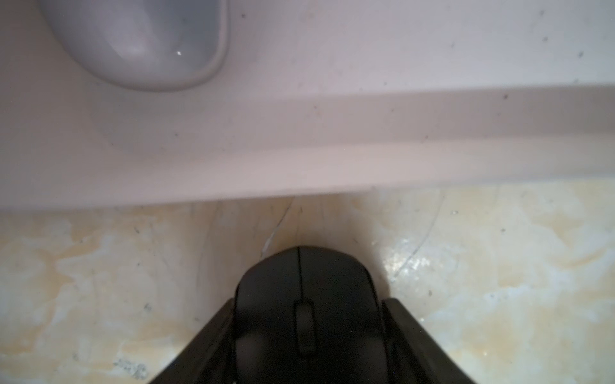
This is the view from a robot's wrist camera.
Prompt: If I'm looking through this camera, how far away is the surface at [396, 267]?
Response: 4 inches.

Prompt: Not the pixel distance, the real one: how far is the black mouse seen at [305, 276] from the surface at [560, 33]?
Response: 5 inches.

Prompt: Give me the depth of the black mouse seen at [305, 276].
Response: 3 inches.

Prompt: Guess how far the surface at [560, 33] is from the lens.
Response: 3 inches.

Prompt: Report the depth value at the surface at [151, 215].
Response: 4 inches.

